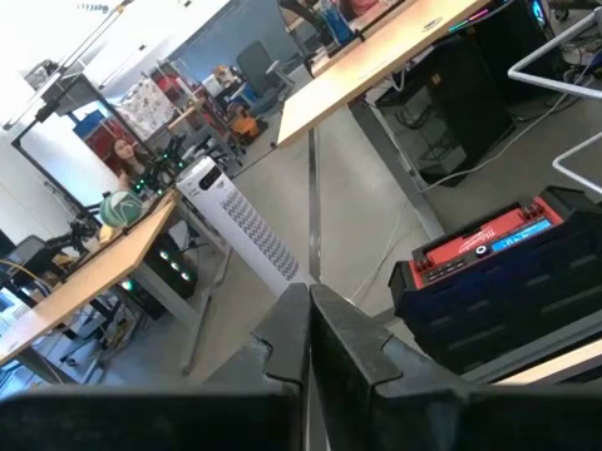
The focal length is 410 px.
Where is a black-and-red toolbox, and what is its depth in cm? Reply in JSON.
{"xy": [526, 271], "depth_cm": 99.1}
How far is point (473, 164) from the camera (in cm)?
205.7
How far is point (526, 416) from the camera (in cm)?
3.5
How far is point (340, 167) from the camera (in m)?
3.281
